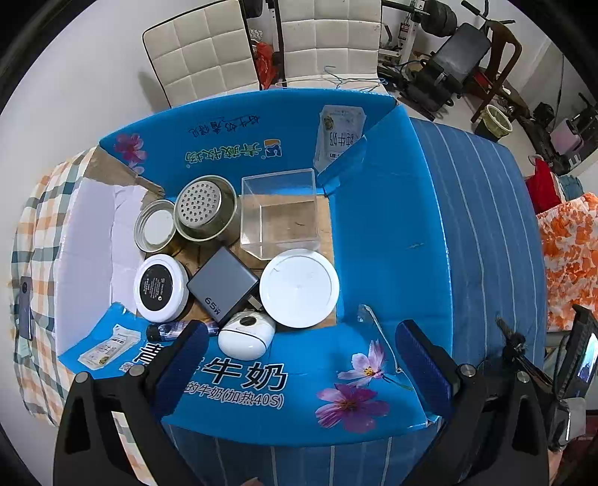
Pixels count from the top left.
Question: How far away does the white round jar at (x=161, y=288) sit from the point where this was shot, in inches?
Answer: 7.8in

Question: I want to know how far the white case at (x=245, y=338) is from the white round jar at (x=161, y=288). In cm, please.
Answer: 10.4cm

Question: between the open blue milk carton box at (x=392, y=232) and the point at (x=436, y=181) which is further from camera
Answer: the point at (x=436, y=181)

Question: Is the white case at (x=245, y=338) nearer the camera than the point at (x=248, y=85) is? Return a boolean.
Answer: true

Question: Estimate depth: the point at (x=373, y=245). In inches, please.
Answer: 7.1in

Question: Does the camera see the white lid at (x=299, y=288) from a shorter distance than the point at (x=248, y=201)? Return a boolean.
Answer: true

